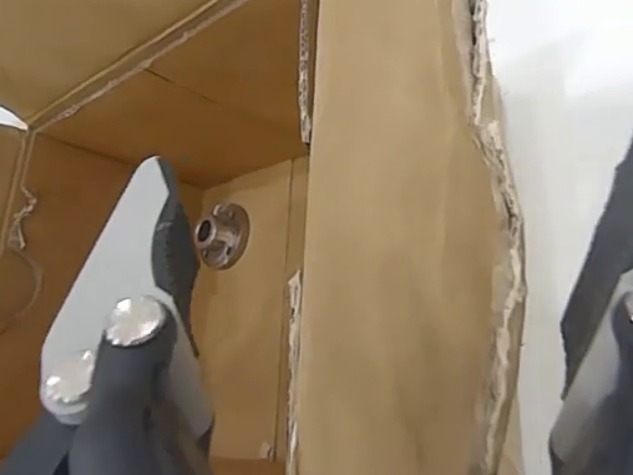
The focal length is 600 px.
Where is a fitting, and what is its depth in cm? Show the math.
Location: (221, 235)
Opposite edges: (222, 203), (222, 269)
Span in the image = 269 - 203 = 66 px
Actual span ~ 5.5 cm
Distance = focal length * actual span / span in the image = 600 * 5.5 / 66 = 50.0 cm
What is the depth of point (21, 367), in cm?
38.1
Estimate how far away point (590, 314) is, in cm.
9.1
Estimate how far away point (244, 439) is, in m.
0.423
